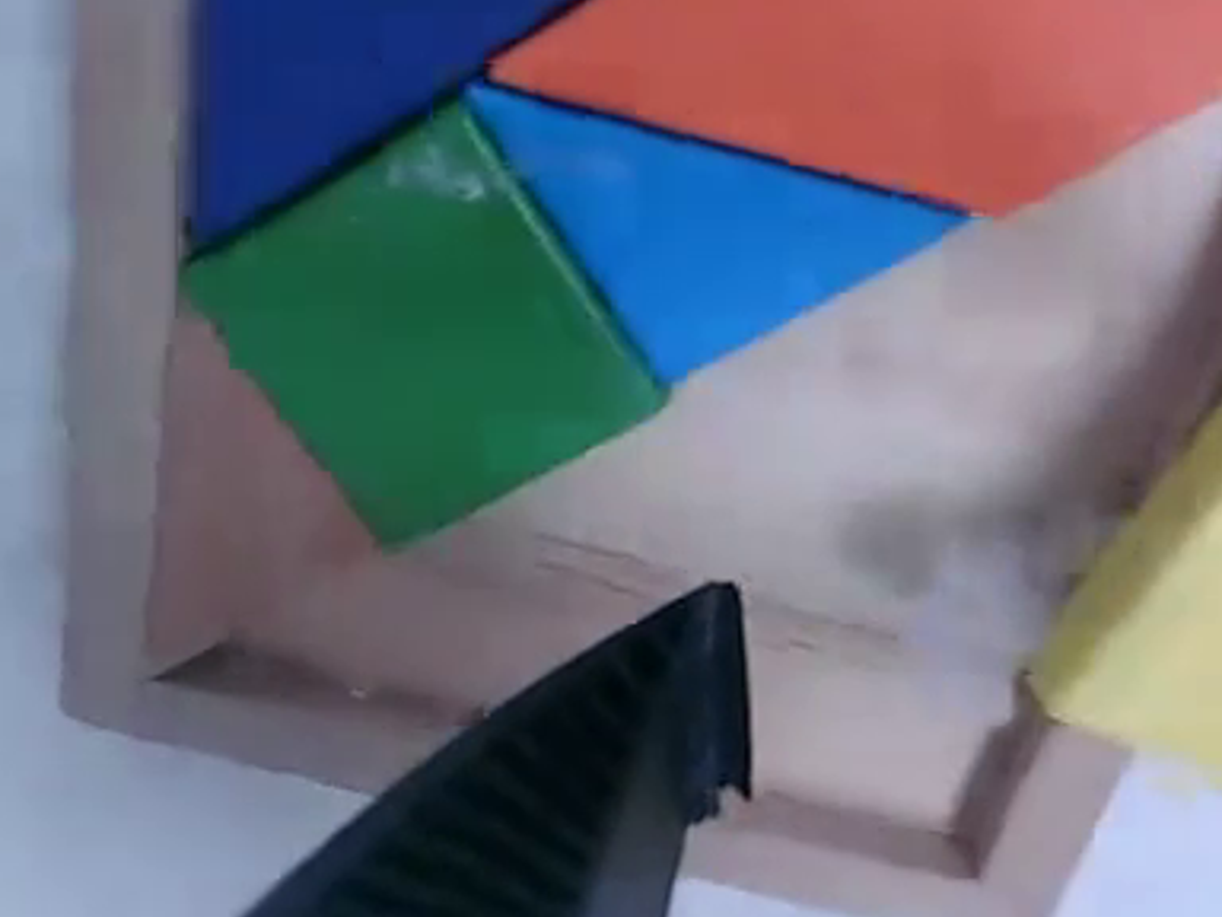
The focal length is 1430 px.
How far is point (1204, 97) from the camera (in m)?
0.14
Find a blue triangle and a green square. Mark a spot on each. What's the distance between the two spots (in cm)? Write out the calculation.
Blue triangle: at (708, 243), depth ≈ 15.3 cm
Green square: at (412, 316), depth ≈ 15.7 cm
Gap in the image plane ≈ 3.3 cm
Depth gap = 15.7 - 15.3 = 0.4 cm
Straight-line distance = √(gap in the image plane² + depth gap²) = √(3.3² + 0.4²) = 3.3 cm
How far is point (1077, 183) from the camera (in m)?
0.15
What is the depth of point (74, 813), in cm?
19.7
